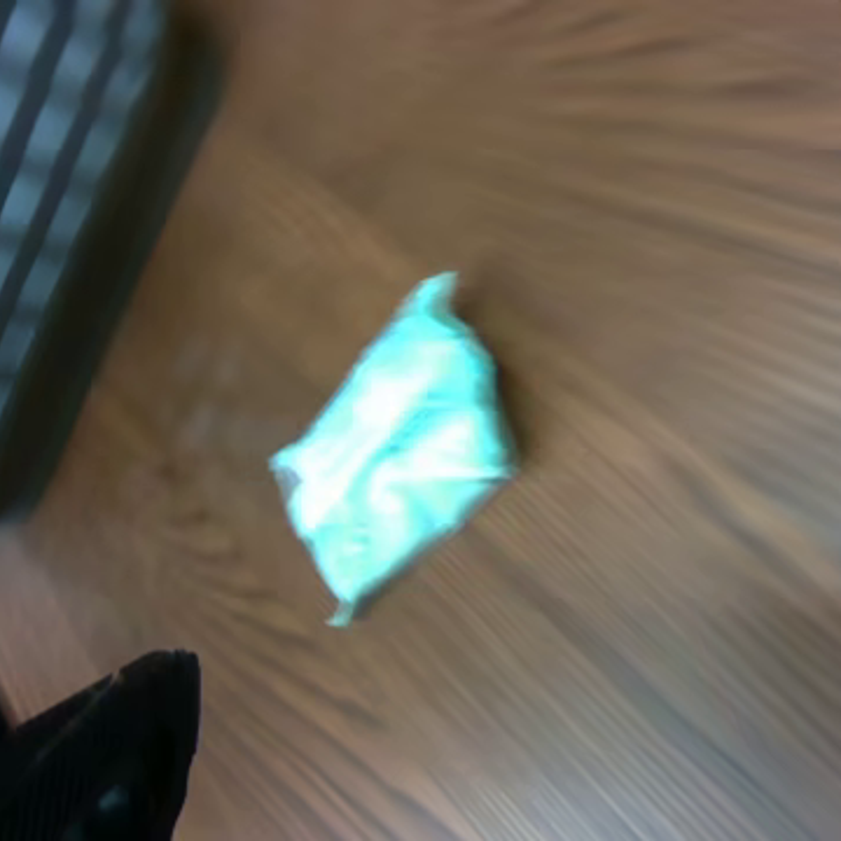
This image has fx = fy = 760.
the green barcoded packet approach depth from fingertips (centimetres): 17.3
the green barcoded packet offset from gripper (L/R) (centimetres; use signs: + is right): -4.8
